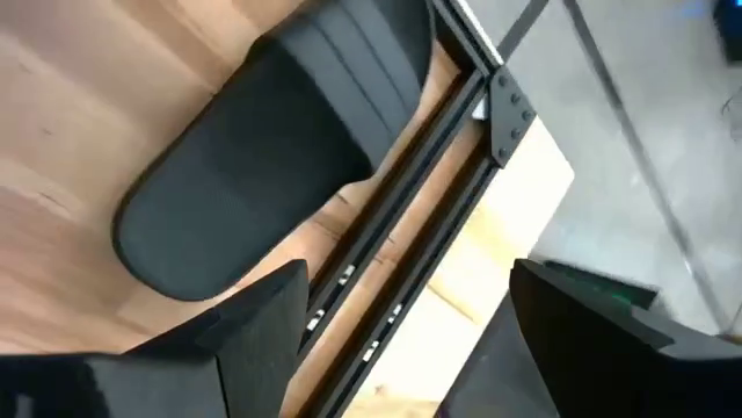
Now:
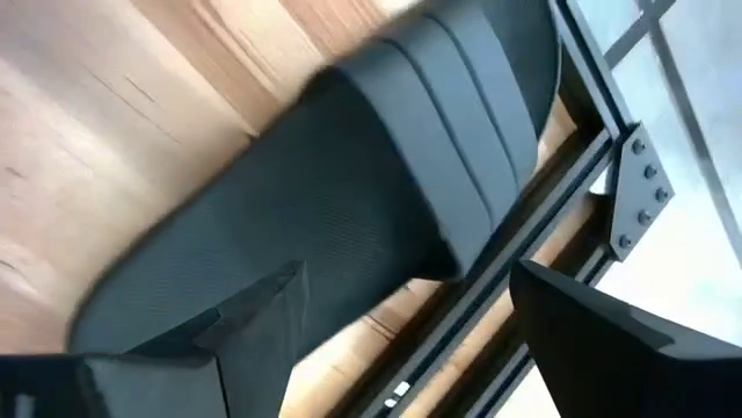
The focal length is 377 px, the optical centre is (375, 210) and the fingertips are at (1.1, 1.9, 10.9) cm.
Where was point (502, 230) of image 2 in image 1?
[408, 151]
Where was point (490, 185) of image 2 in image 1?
[391, 114]
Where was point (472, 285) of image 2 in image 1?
[389, 193]
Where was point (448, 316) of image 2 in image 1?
[373, 219]
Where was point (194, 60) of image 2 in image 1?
[164, 41]
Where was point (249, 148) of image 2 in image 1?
[213, 102]
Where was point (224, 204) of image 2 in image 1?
[201, 144]
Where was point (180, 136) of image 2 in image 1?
[159, 97]
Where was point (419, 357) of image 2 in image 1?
[356, 247]
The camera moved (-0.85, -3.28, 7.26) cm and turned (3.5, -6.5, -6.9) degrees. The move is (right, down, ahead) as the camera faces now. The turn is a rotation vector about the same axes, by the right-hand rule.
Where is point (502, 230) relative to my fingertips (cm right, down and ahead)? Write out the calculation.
Match in image 1: (408, 151)
Lens distortion: small
With the camera's turn undone = (408, 151) rotated by (-3.5, 6.5, 6.9) degrees = (457, 181)
Shift in y = 181 - 230 = -49 px
Pixels from centre = 181 - 210 = -29 px
Depth = (focal length * move down - pixels from centre * move ahead) / shift = (377 * (-3.28) - (-29) * 7.26) / (-49) = (-1236.56 - (-210.54)) / (-49) = -1026.02 / (-49) = 20.9 cm
Right of the camera = (x - centre x) * depth / focal length = (502 - 375) * 20.9 / 377 = 7.0 cm
Down from the camera = (y - centre y) * depth / focal length = (230 - 210) * 20.9 / 377 = 1.1 cm
Offset = (right, down, depth) - fingertips = (7.0, 1.1, 20.9) - (1.1, 1.9, 10.9) = (5.9, -0.8, 10.0) cm
Between the fingers? no
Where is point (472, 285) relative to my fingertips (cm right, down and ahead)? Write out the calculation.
Match in image 1: (389, 193)
Lens distortion: small
With the camera's turn undone = (389, 193) rotated by (-3.5, 6.5, 6.9) degrees = (433, 220)
Shift in y = 220 - 285 = -65 px
Pixels from centre = 220 - 210 = 10 px
Depth = (focal length * move down - pixels from centre * move ahead) / shift = (377 * (-3.28) - 10 * 7.26) / (-65) = (-1236.56 - 72.6) / (-65) = -1309.16 / (-65) = 20.1 cm
Right of the camera = (x - centre x) * depth / focal length = (472 - 375) * 20.1 / 377 = 5.2 cm
Down from the camera = (y - centre y) * depth / focal length = (285 - 210) * 20.1 / 377 = 4.0 cm
Offset = (right, down, depth) - fingertips = (5.2, 4.0, 20.1) - (1.1, 1.9, 10.9) = (4.1, 2.1, 9.2) cm
Between the fingers? no
